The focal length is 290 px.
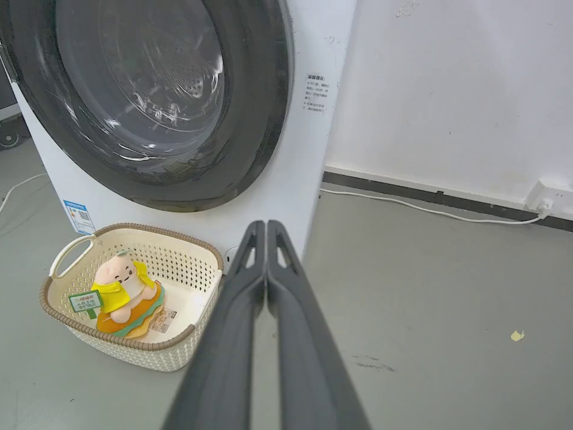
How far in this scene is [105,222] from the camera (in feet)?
2.22

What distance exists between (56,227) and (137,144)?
0.49 metres

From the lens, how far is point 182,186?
494 mm

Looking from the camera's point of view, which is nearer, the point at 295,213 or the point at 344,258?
the point at 295,213

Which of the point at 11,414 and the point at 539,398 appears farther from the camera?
the point at 539,398

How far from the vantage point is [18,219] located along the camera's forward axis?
0.80 meters

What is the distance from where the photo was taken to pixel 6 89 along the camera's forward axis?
0.99 metres

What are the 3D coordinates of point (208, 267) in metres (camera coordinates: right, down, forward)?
(-0.168, 0.113, 0.617)

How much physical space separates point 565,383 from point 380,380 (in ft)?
1.27

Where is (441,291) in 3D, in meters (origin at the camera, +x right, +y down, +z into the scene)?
(0.389, 0.191, 0.771)

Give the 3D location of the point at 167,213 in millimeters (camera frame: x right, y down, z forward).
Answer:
(-253, -4, 603)

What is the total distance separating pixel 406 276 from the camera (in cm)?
79.6

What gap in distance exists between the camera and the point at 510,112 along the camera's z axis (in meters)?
0.84

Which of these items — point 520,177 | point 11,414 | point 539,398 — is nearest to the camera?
point 11,414

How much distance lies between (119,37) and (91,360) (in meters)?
0.59

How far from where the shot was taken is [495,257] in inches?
34.71

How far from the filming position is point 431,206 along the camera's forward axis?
103.6 cm

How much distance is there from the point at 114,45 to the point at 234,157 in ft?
0.96

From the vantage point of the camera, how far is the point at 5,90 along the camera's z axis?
0.99 meters

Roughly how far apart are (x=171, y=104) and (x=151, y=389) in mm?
518

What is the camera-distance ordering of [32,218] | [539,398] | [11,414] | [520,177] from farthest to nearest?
1. [520,177]
2. [32,218]
3. [539,398]
4. [11,414]

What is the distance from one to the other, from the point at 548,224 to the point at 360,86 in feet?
2.53
